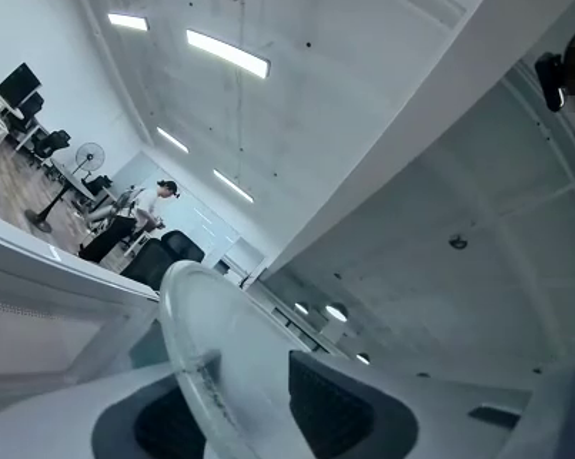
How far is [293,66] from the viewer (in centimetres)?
211.4

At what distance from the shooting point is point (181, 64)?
8.841ft

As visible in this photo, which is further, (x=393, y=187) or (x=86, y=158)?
(x=86, y=158)

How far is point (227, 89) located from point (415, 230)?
10.184ft

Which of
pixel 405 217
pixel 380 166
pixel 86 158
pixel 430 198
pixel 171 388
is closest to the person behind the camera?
pixel 171 388

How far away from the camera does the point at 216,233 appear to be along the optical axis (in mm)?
4766

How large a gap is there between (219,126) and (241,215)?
2223mm

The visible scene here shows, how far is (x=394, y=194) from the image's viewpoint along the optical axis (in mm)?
2338

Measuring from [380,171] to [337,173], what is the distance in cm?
174.0

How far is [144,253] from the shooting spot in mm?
1245

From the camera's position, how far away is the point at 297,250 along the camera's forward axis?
3.00m

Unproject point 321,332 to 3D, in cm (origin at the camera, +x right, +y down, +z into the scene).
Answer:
(98.0, 274.7, 542.4)

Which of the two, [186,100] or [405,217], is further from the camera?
[186,100]

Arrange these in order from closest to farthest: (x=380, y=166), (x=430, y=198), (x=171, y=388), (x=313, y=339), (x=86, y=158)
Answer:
(x=171, y=388), (x=380, y=166), (x=430, y=198), (x=86, y=158), (x=313, y=339)

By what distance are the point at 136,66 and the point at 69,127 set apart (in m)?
1.79

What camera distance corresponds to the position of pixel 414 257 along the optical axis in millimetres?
2718

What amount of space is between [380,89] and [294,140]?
4.423 ft

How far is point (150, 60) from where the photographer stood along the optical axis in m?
2.85

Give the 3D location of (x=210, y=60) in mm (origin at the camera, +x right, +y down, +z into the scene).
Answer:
(-956, -2356, 2444)

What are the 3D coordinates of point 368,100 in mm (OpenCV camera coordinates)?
(843, -1295, 2008)

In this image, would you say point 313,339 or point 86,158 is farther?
point 313,339

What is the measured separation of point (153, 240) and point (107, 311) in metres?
1.30

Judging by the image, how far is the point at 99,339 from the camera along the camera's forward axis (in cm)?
20.1
